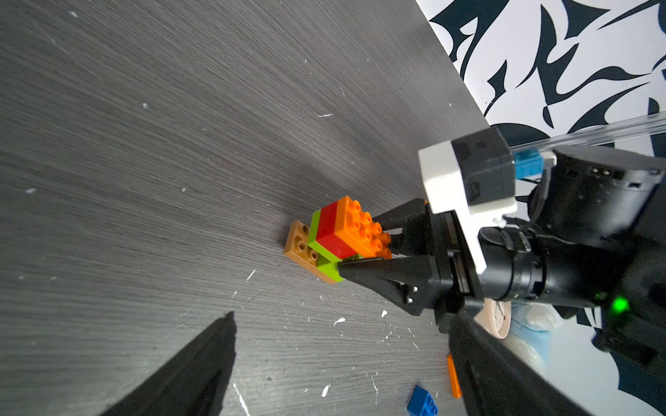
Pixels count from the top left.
the orange top brick located at (360, 227) side relative to gripper (left/right) ... right
the orange top brick located at (360, 227) distance along gripper axis (cm) ... 9.1
